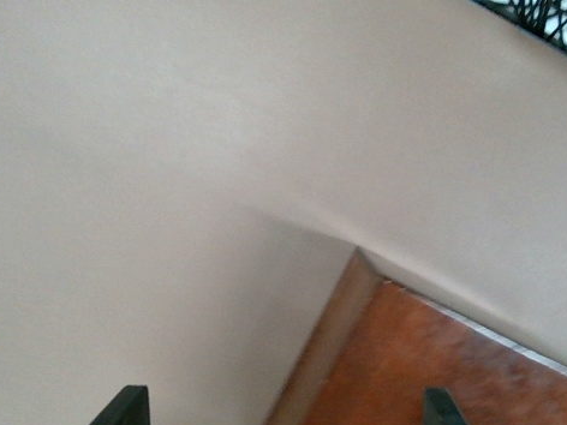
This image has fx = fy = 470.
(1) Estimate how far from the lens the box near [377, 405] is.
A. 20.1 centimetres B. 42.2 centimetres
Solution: B
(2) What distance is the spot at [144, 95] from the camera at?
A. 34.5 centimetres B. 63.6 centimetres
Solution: B
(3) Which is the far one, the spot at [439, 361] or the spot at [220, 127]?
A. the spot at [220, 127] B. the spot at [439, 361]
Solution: A
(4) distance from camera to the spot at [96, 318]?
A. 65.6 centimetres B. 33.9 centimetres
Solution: A
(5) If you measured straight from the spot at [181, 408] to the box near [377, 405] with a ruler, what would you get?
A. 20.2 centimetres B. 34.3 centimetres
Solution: B
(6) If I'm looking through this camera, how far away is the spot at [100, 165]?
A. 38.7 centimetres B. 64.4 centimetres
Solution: B
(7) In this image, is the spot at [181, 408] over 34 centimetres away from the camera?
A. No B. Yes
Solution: B
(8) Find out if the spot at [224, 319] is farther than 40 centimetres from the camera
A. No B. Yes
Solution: B
